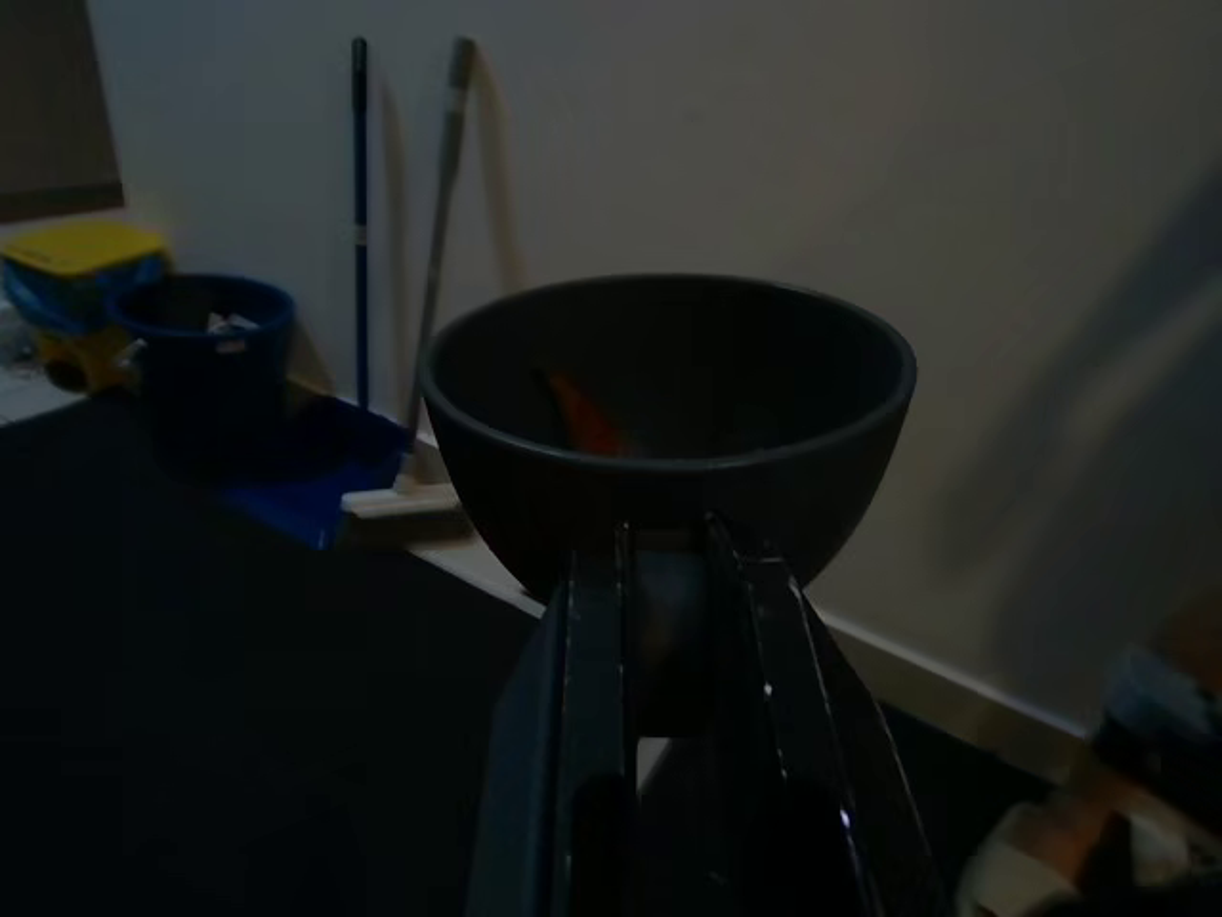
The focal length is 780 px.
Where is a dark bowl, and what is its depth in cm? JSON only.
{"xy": [739, 402], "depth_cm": 18.8}
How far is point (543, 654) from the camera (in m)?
0.077
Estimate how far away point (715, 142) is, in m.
0.880
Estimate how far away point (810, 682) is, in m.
0.072
